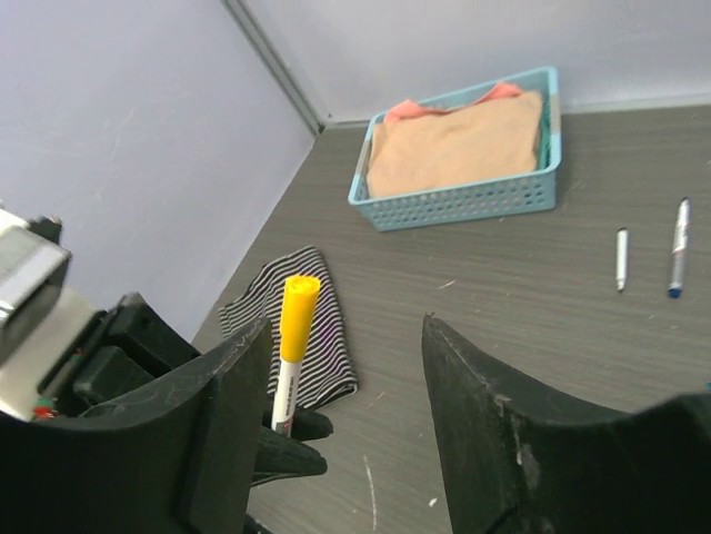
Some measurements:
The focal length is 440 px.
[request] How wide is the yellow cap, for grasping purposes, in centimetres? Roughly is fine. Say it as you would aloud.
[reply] One centimetre.
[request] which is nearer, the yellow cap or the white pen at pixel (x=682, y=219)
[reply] The yellow cap.
